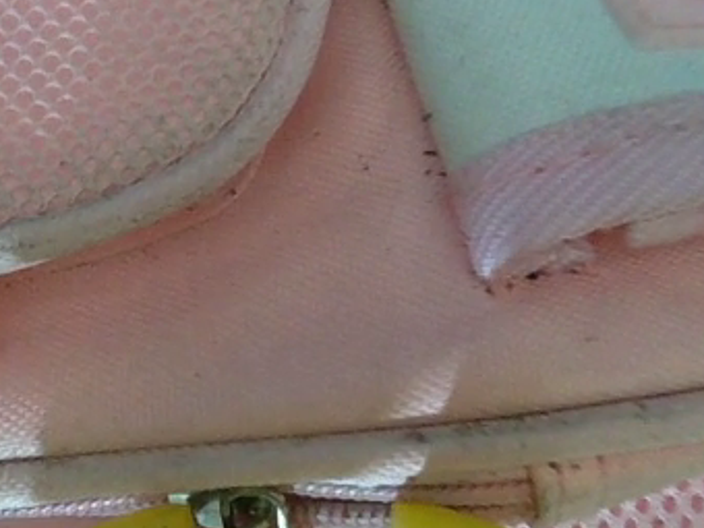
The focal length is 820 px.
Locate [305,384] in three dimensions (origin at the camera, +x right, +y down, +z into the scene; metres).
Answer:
(-0.005, 0.013, 0.086)

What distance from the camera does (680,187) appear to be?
8.0 cm

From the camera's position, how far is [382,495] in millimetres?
91

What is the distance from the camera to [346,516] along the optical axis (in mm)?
93

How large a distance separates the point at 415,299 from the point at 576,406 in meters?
0.020

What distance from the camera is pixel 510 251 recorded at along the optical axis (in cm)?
8.2

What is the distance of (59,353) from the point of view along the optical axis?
3.39 inches

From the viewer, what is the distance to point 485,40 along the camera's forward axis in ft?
0.280

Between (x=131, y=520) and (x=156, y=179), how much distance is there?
0.118 feet

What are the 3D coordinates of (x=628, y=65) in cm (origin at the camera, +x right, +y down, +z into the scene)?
(2.8, -2.0, 8.4)

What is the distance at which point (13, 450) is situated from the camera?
0.278 ft

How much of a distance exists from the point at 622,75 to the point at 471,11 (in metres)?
0.017

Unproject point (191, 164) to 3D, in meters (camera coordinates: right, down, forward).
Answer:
(-0.016, -0.010, 0.079)

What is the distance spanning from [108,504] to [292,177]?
0.138 feet

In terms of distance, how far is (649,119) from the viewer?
0.082 m

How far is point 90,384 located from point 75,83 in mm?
32

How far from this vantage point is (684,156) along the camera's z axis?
81 millimetres

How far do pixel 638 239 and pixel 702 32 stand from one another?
0.022 metres
